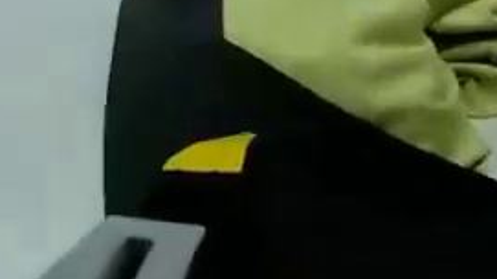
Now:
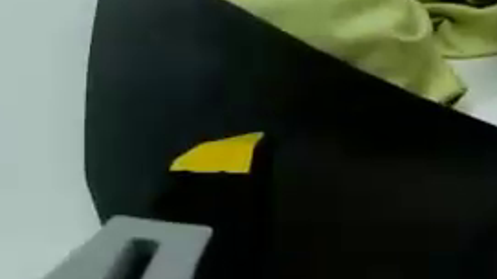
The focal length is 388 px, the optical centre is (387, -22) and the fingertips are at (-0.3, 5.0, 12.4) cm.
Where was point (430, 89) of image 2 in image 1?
[456, 152]
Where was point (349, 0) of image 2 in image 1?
[379, 63]
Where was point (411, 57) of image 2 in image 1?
[439, 122]
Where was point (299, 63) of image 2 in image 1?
[328, 124]
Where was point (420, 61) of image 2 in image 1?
[448, 125]
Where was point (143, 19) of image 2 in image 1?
[164, 57]
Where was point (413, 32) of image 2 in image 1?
[442, 98]
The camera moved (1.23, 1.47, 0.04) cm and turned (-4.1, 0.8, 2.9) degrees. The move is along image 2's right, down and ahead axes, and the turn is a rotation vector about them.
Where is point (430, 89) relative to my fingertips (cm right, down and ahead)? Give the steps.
In image 1: (456, 152)
Lens distortion: too large to triangulate
Estimated depth ≈ 16.1 cm
Right of the camera = (x - centre x) · depth / focal length = (430 - 387) · 16.1 / 388 = 1.8 cm
Down from the camera = (y - centre y) · depth / focal length = (89 - (-22)) · 16.1 / 388 = 4.6 cm
From the fingertips = (right, down, depth) - fingertips = (1.8, 4.6, 16.1) - (-0.3, 5.0, 12.4) = (2.1, -0.4, 3.7) cm
Between the fingers? no
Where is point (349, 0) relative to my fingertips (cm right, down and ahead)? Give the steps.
In image 1: (379, 63)
Lens distortion: small
Corrected for the turn = (379, 63) rotated by (4.1, -0.8, -2.9) degrees = (377, 35)
Shift in y = 35 - 0 = 35 px
Pixels from centre = 35 - (-22) = 57 px
Depth = (focal length · move down - pixels from centre · move ahead) / shift = (388 · 1.47 - 57 · 0.04) / 35 = (570.36 - 2.28) / 35 = 568.08 / 35 = 16.2 cm
Right of the camera = (x - centre x) · depth / focal length = (349 - 387) · 16.2 / 388 = -1.6 cm
Down from the camera = (y - centre y) · depth / focal length = (0 - (-22)) · 16.2 / 388 = 0.9 cm
From the fingertips = (right, down, depth) - fingertips = (-1.6, 0.9, 16.2) - (-0.3, 5.0, 12.4) = (-1.3, -4.1, 3.8) cm
Between the fingers? no
